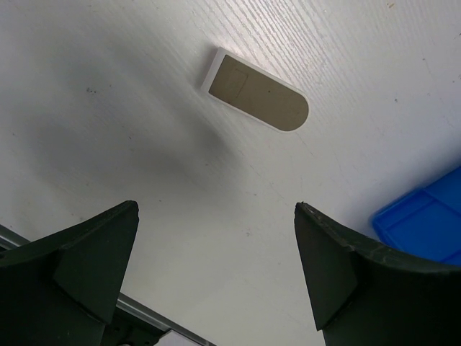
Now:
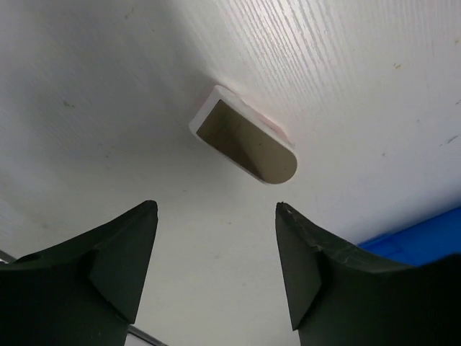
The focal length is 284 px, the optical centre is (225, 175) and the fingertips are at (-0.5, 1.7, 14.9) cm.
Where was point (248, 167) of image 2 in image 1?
[261, 117]
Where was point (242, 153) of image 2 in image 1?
[253, 104]
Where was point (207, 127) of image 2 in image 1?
[217, 84]
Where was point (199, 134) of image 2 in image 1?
[212, 92]
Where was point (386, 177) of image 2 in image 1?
[404, 124]
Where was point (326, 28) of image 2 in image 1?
out of view
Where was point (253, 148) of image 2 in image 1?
[262, 96]
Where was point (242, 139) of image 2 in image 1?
[251, 90]
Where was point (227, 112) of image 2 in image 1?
[234, 65]
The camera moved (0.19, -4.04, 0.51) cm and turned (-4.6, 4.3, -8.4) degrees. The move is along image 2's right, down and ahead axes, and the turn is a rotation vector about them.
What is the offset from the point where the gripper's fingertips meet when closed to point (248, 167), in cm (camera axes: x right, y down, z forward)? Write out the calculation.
Match in image 1: (261, 117)
Lens distortion: small
With the camera's turn undone = (261, 117) rotated by (4.6, -4.3, 8.4) degrees = (250, 98)
Parallax in y = 98 - 167 = -69 px
Pixels from centre = 98 - 175 = -77 px
Depth = (focal length × move down - pixels from centre × move ahead) / parallax = (284 × (-4.04) - (-77) × 0.51) / (-69) = (-1147.36 - (-39.27)) / (-69) = -1108.09 / (-69) = 16.1 cm
Right of the camera = (x - centre x) × depth / focal length = (248 - 225) × 16.1 / 284 = 1.3 cm
Down from the camera = (y - centre y) × depth / focal length = (167 - 175) × 16.1 / 284 = -0.5 cm
Offset = (right, down, depth) - fingertips = (1.3, -0.5, 16.1) - (-0.5, 1.7, 14.9) = (1.8, -2.2, 1.2) cm
Between the fingers? no
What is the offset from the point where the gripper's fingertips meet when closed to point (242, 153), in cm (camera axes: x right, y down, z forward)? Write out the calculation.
Match in image 1: (253, 104)
Lens distortion: small
With the camera's turn undone = (253, 104) rotated by (4.6, -4.3, 8.4) degrees = (244, 83)
Parallax in y = 83 - 153 = -70 px
Pixels from centre = 83 - 175 = -92 px
Depth = (focal length × move down - pixels from centre × move ahead) / parallax = (284 × (-4.04) - (-92) × 0.51) / (-70) = (-1147.36 - (-46.92)) / (-70) = -1100.44 / (-70) = 15.7 cm
Right of the camera = (x - centre x) × depth / focal length = (242 - 225) × 15.7 / 284 = 0.9 cm
Down from the camera = (y - centre y) × depth / focal length = (153 - 175) × 15.7 / 284 = -1.2 cm
Offset = (right, down, depth) - fingertips = (0.9, -1.2, 15.7) - (-0.5, 1.7, 14.9) = (1.4, -2.9, 0.8) cm
Between the fingers? no
